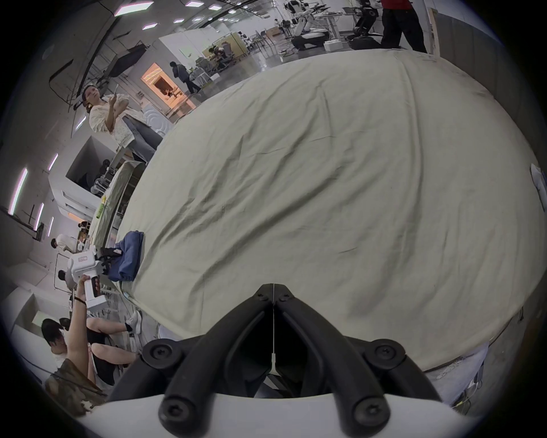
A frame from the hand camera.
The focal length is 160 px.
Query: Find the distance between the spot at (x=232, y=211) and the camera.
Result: about 0.287 m
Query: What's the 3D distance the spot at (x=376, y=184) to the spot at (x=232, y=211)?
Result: about 0.241 m
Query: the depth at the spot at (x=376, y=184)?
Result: about 0.199 m
